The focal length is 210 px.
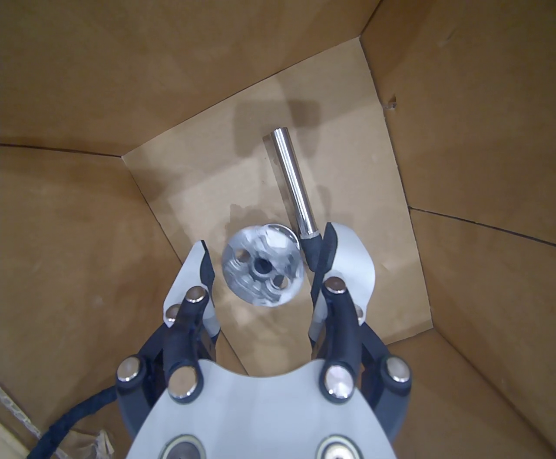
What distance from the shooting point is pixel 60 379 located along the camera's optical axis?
0.282 feet

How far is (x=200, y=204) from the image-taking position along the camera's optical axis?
0.638ft

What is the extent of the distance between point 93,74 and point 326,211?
0.571 feet

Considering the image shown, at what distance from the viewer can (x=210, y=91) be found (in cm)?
14.0

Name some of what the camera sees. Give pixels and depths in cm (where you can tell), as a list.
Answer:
- shiny metal rod [292, 187]: 17.1 cm
- round metal disc [260, 269]
- open cardboard box [478, 129]: 8.8 cm

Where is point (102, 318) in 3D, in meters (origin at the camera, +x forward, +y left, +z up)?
(0.116, 0.092, -0.047)

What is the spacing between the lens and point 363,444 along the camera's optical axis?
4.5 cm

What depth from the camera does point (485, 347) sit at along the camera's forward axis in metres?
0.14

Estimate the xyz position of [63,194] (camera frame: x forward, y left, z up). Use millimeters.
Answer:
(118, 119, 23)

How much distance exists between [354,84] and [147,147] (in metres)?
0.18

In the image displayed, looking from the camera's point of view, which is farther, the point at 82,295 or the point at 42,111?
the point at 82,295

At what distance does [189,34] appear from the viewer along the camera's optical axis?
8.1 centimetres

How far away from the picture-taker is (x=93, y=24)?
0.06 metres

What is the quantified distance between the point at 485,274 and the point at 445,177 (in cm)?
6.4

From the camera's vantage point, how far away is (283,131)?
0.523 ft

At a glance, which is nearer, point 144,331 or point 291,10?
point 291,10

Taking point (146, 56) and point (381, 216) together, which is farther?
point (381, 216)
